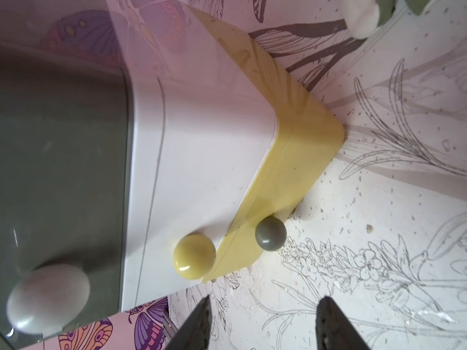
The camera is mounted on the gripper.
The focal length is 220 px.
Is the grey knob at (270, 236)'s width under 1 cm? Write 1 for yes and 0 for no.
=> 0
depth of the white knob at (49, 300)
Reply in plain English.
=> Measured from the camera, the white knob at (49, 300) is 9.7 cm away.
